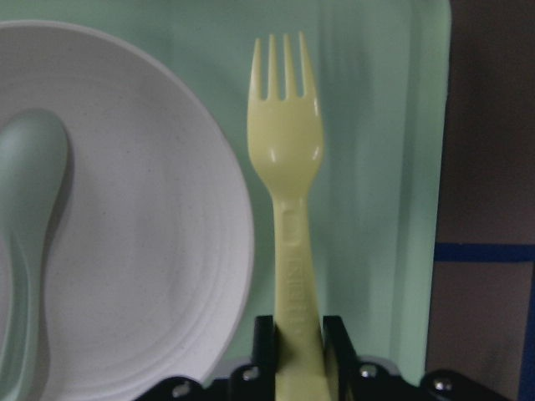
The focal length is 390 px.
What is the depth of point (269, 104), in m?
0.160
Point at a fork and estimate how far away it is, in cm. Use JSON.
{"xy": [285, 129], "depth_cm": 15.7}
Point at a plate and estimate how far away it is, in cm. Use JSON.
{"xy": [147, 267], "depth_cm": 19.7}
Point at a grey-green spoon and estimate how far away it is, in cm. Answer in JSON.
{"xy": [34, 146], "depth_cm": 17.9}
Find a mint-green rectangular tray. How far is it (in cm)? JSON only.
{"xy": [379, 52], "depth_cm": 18.9}
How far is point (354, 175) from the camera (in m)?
0.195
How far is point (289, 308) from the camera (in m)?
0.143
